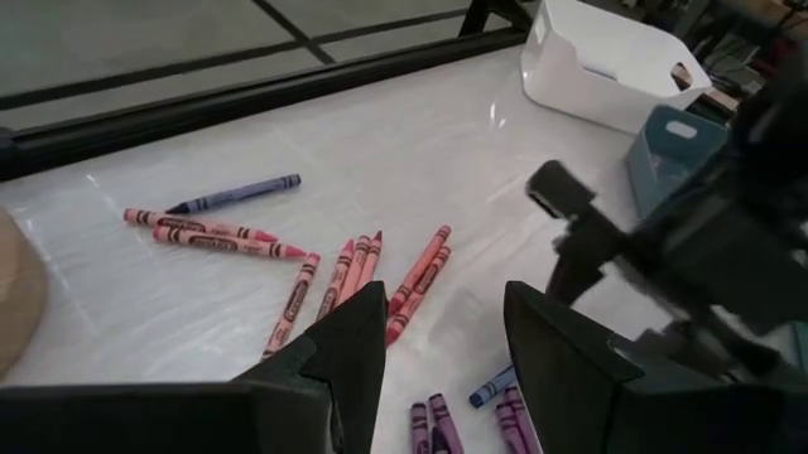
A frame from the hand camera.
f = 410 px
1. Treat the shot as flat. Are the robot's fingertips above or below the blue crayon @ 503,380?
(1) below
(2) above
(2)
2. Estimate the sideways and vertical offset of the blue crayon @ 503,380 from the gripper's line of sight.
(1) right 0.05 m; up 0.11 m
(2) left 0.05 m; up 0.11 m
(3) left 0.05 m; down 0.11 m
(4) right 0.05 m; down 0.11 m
(4)
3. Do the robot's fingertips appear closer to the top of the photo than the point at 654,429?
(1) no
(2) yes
(2)
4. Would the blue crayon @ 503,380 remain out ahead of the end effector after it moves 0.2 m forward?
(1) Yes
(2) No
(2)
